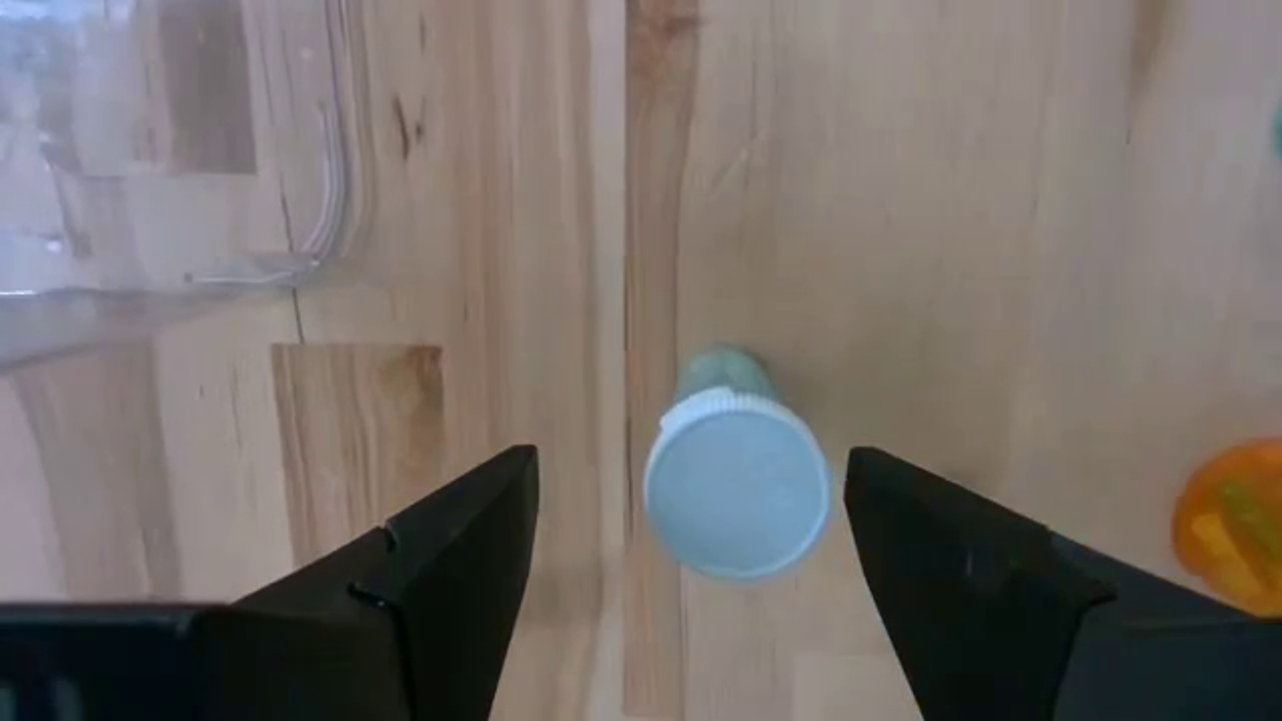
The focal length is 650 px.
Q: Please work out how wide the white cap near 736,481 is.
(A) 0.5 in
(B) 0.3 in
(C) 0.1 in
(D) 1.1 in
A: (D)
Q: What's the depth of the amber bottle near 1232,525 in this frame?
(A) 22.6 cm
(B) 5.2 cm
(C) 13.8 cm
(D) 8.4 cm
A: (C)
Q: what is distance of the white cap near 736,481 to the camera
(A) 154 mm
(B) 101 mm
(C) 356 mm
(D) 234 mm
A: (B)
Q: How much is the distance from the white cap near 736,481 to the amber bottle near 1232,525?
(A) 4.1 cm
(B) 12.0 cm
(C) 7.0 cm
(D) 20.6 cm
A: (B)
